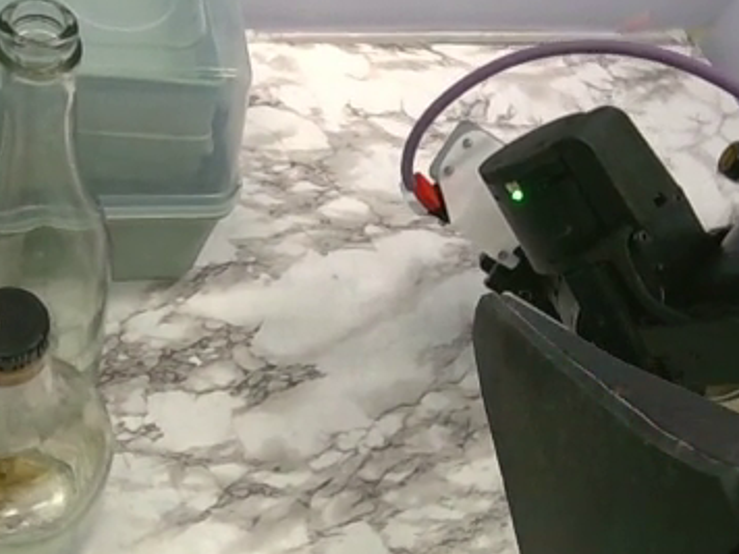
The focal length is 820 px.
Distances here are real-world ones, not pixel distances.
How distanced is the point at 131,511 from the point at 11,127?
10.73 inches

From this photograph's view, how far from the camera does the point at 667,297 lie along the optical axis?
0.378 meters

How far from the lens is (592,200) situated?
375 mm

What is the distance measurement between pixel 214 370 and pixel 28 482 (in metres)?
0.220

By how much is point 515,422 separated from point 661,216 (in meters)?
0.274

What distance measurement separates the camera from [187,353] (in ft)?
1.813

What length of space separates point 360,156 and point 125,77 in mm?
318

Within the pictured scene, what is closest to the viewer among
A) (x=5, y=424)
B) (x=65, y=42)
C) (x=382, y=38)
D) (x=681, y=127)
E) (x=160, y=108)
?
(x=65, y=42)

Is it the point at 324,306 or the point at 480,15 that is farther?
the point at 480,15

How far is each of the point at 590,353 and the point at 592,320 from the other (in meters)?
0.291

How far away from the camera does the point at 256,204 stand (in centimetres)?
63.7

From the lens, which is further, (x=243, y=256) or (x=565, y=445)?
(x=243, y=256)

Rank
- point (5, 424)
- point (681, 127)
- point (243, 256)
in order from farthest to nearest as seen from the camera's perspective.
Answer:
point (681, 127)
point (243, 256)
point (5, 424)

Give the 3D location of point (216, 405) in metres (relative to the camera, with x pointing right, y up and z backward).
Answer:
(-0.102, -0.085, -0.542)

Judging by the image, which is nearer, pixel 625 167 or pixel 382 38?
pixel 625 167

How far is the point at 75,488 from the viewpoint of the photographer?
1.162 ft

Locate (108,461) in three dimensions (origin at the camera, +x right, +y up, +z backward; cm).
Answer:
(-12.2, -8.6, -37.5)

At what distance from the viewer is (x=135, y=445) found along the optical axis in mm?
510

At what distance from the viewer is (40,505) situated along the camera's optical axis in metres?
0.349

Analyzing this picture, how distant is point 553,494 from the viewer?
11.6 centimetres

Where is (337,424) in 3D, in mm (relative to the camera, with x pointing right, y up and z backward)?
(-23, -99, -565)

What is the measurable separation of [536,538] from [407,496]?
1.463 ft

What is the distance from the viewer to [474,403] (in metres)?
0.610
